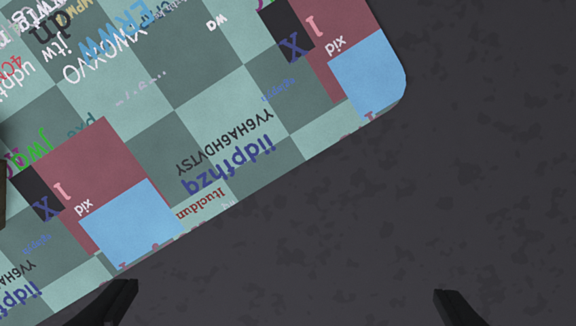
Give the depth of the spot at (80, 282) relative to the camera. Approx. 0.288 m.
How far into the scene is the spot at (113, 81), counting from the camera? Approx. 0.256 m.
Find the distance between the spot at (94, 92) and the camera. Approx. 0.258 m.
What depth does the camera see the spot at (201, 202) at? Approx. 0.274 m.
